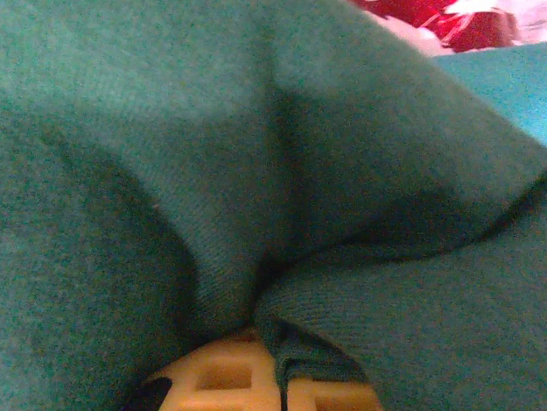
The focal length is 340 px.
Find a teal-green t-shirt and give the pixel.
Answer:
(512, 80)

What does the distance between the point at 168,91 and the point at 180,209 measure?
0.02 metres

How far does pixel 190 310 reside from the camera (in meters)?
0.07

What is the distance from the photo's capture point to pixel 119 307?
0.173 ft

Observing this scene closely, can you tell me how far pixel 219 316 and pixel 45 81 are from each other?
0.05 metres

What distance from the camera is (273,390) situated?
59mm

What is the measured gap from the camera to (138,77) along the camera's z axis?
5.2 cm

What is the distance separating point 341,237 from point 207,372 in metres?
0.04

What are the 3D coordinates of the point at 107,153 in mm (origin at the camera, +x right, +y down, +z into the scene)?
(-25, -8, 52)

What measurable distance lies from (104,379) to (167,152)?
3.7 centimetres

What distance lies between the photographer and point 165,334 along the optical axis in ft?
0.21

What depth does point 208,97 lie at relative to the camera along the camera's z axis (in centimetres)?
5.4

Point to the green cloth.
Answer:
[284, 215]

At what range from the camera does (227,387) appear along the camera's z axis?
0.223 ft

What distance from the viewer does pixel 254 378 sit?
0.207 ft

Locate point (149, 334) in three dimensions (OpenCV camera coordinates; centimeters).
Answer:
(-2.2, 2.2, 5.9)
